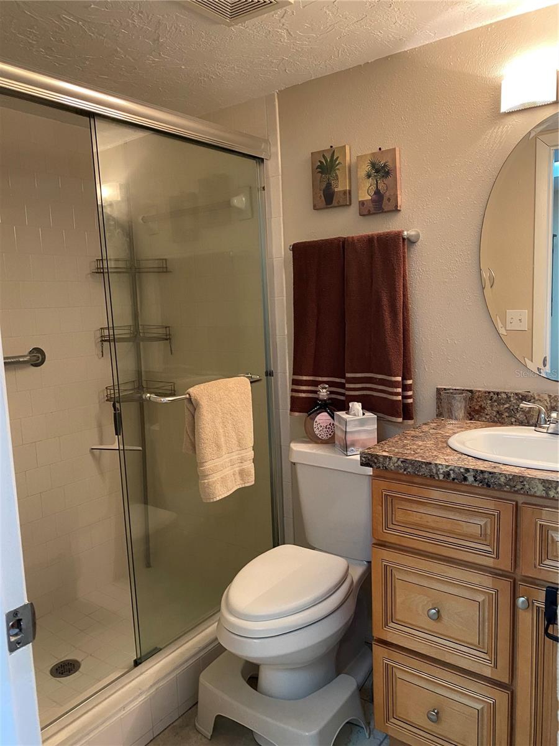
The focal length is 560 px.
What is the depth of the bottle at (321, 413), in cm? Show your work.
Edge pixels: (321, 383), (320, 443)
Actual span: about 22.2 cm
Span in pixels = sqrt((321 - 320)^2 + (443 - 383)^2) = 60 px
Distance from the camera = focal length * actual span / span in pixels = 560 * 22.2 / 60 = 207.2 cm
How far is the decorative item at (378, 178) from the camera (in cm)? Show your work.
Edge pixels: (379, 149), (382, 213)
Actual span: about 21.4 cm
Span in pixels = sqrt((382 - 379)^2 + (213 - 149)^2) = 64 px
Distance from the camera = focal length * actual span / span in pixels = 560 * 21.4 / 64 = 187.2 cm
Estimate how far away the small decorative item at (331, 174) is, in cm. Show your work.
Edge pixels: (330, 146), (333, 207)
Actual span: about 21.6 cm
Span in pixels = sqrt((333 - 330)^2 + (207 - 146)^2) = 61 px
Distance from the camera = focal length * actual span / span in pixels = 560 * 21.6 / 61 = 198.3 cm
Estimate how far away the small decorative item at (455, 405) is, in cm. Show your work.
Edge pixels: (455, 389), (455, 421)
Actual span: about 10.2 cm
Span in pixels = 421 - 389 = 32 px
Distance from the camera = focal length * actual span / span in pixels = 560 * 10.2 / 32 = 178.5 cm
